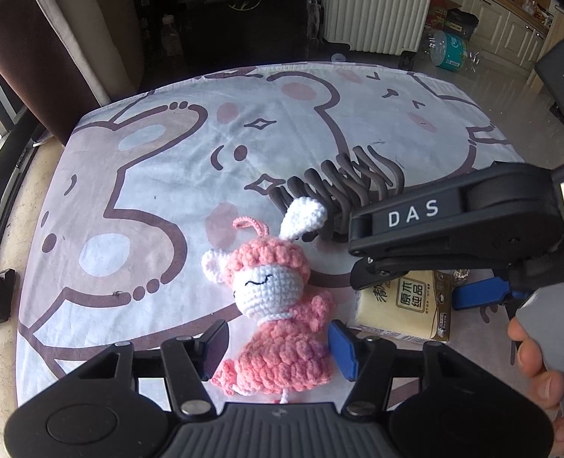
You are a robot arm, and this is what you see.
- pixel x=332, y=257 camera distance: 0.218 meters
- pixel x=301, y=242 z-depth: 0.225 meters
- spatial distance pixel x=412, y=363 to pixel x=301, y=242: 0.149 meters
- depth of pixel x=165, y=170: 0.276 meters
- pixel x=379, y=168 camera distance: 0.200 meters
